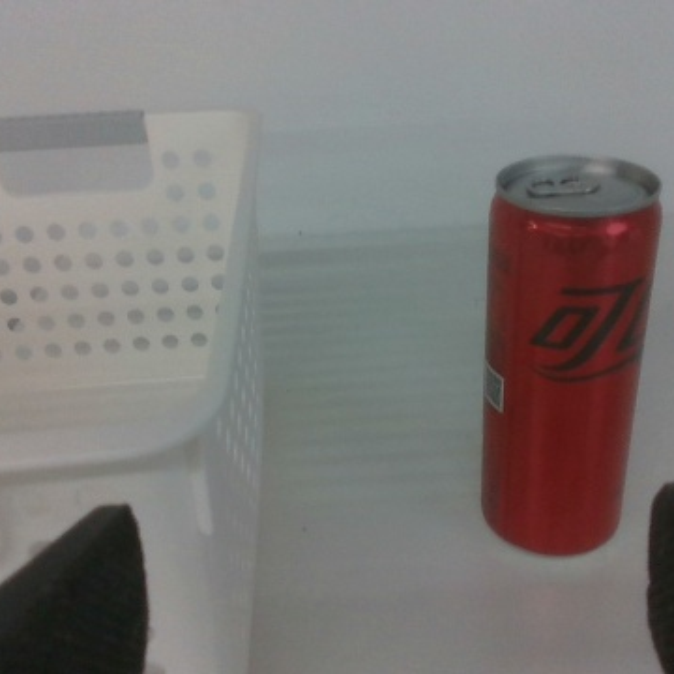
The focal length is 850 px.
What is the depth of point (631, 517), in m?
0.36
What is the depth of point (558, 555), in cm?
33.9
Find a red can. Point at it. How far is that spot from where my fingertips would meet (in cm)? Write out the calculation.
Where the fingertips would meet: pixel (404, 558), depth ≈ 11.9 cm
Red can: pixel (573, 218), depth ≈ 25.6 cm
Ahead = object depth - fingertip depth = 25.6 - 11.9 = 13.7 cm
Right of the fingertips ≈ 5.6 cm
Down from the fingertips ≈ -6.7 cm
Straight-line distance = √(ahead² + right² + down²) = √(13.7² + 5.6² + (-6.7)²) = 16.2 cm
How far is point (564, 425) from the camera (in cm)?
29.5
